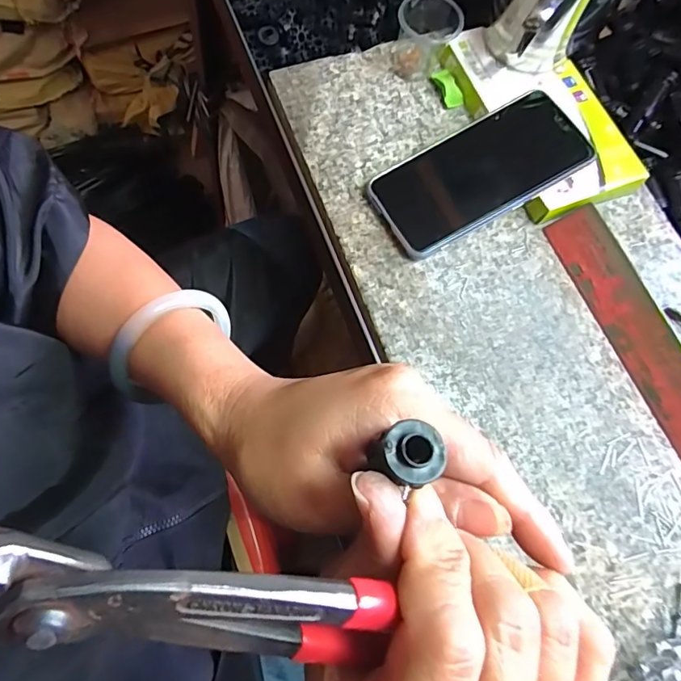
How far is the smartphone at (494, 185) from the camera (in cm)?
36.5
